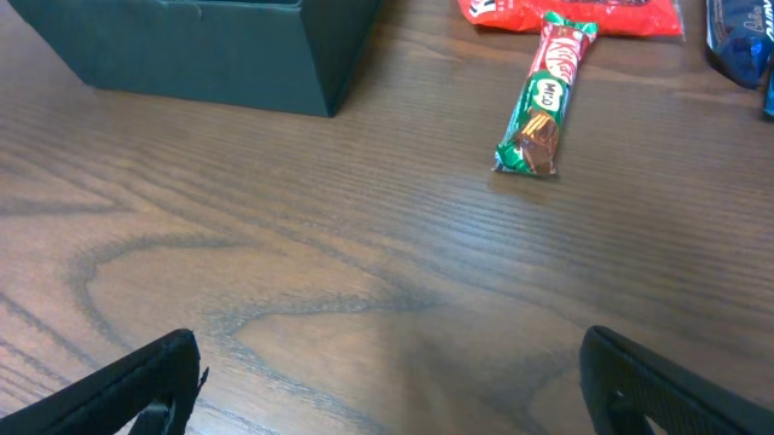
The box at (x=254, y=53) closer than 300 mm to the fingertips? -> yes
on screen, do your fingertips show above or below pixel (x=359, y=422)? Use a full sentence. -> In the photo, the fingertips are above pixel (x=359, y=422).
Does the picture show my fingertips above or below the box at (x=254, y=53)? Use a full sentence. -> The fingertips appear below the box at (x=254, y=53) in the picture.
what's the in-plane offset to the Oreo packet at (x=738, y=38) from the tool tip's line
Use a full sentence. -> To center the Oreo packet at (x=738, y=38) on the tool axis, the gripper moves 217 mm to the right and 71 mm up.
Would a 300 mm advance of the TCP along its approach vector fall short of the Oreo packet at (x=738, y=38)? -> no
